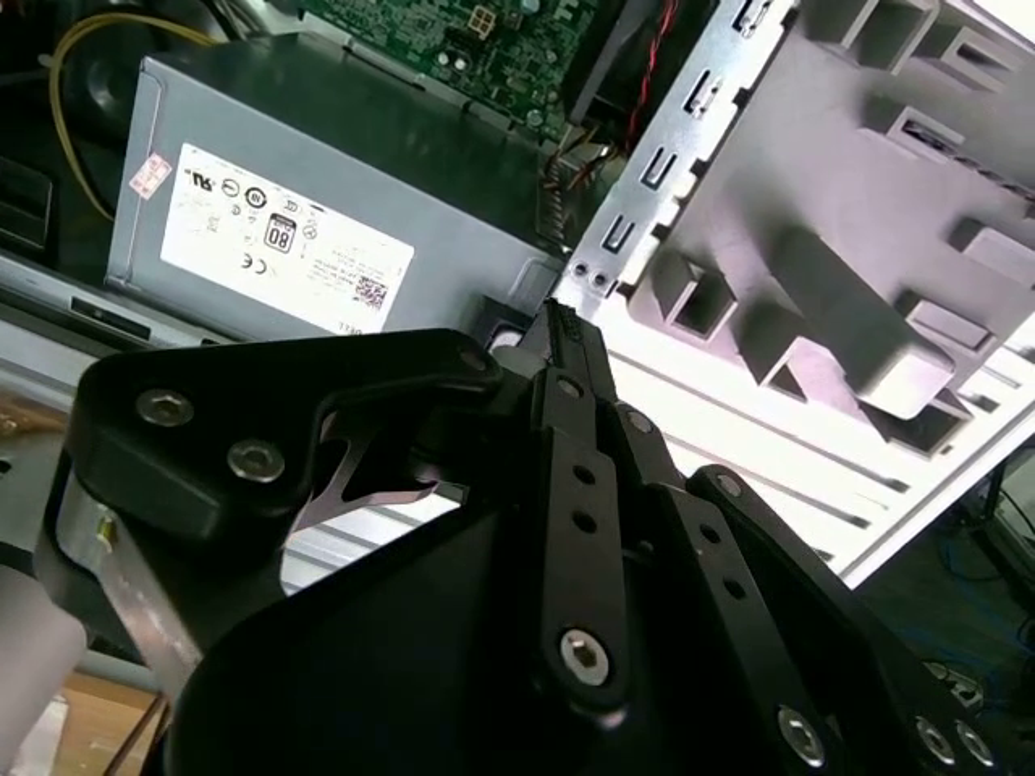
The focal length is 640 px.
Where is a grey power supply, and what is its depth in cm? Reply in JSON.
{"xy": [308, 194], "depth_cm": 20.3}
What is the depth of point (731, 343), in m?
0.396
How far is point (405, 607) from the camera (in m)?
0.068
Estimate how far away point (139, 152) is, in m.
0.198
